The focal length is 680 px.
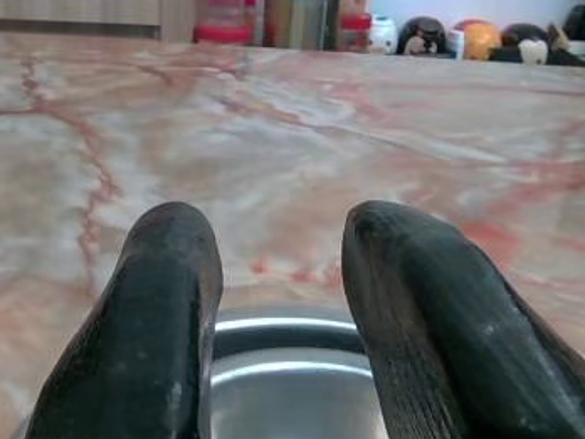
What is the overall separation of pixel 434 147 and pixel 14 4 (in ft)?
2.586

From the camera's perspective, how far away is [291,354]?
0.798 ft

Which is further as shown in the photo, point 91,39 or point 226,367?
point 91,39

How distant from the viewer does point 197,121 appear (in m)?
0.611

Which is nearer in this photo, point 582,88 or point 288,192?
point 288,192

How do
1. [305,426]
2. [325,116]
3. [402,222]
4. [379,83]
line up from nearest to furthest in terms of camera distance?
[402,222]
[305,426]
[325,116]
[379,83]

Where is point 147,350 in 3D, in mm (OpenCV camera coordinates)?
(-14, 12, 65)

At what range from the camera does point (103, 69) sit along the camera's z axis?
771 millimetres

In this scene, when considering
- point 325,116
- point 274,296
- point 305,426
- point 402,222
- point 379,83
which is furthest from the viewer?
point 379,83

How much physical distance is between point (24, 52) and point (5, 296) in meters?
0.581

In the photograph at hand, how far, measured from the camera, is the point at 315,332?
24.9 centimetres

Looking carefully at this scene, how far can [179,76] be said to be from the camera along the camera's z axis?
0.765 meters

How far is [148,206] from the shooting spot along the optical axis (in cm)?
44.5

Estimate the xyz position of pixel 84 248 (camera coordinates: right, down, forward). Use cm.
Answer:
(-12.1, 1.7, 38.6)

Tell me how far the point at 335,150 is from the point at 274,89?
19.6 cm

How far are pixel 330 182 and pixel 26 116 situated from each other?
0.963 feet

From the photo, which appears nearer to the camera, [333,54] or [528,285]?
[528,285]

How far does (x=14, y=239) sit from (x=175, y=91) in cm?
35.1

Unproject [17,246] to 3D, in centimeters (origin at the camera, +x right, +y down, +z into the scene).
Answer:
(-16.0, 1.6, 38.2)

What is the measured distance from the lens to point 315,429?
0.234 m

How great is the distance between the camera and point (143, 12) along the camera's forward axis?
1.044 metres

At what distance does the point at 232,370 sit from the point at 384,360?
0.150 meters

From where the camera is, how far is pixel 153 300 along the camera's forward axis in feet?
0.235
